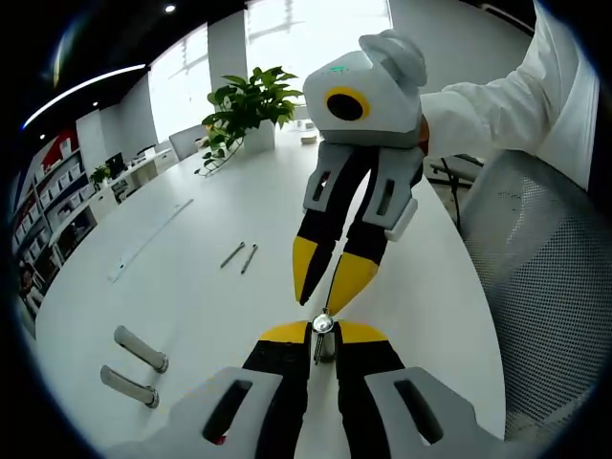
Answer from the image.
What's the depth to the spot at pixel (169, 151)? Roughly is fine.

2248 mm

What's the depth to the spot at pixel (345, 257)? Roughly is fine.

129 mm

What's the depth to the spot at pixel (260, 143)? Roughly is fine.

718 mm

